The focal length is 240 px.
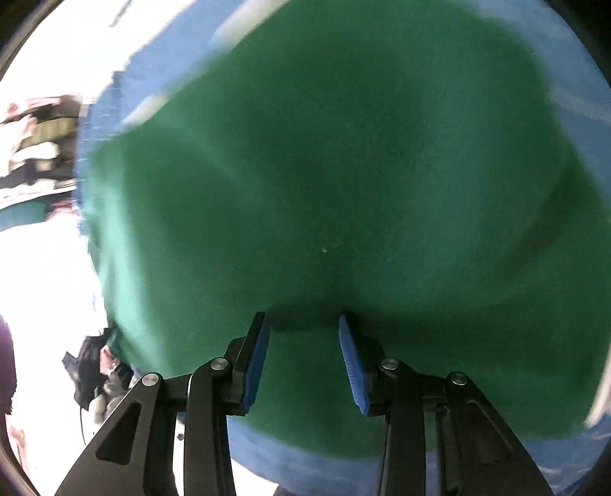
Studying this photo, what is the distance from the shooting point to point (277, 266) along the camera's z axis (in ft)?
0.362

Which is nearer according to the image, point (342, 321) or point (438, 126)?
point (438, 126)

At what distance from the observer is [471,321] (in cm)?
8.4

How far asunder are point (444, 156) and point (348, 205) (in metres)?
0.047

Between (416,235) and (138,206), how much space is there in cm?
18.1

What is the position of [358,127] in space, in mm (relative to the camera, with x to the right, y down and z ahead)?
(23, -55, 86)

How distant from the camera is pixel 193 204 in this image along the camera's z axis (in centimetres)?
12.0

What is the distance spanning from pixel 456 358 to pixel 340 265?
75mm

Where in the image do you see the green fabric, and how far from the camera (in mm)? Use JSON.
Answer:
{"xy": [325, 172], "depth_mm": 94}

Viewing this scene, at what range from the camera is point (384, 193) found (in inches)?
3.48

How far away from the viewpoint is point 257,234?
11.0 cm

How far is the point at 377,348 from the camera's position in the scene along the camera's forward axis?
8.3 cm

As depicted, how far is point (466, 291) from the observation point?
0.083 metres

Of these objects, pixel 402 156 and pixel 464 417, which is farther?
pixel 402 156

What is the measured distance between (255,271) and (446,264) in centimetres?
8.9

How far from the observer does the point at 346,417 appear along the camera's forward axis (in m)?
0.115

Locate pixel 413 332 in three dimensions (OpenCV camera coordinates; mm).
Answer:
(50, 33, 95)

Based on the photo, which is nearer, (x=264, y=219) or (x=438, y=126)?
(x=438, y=126)
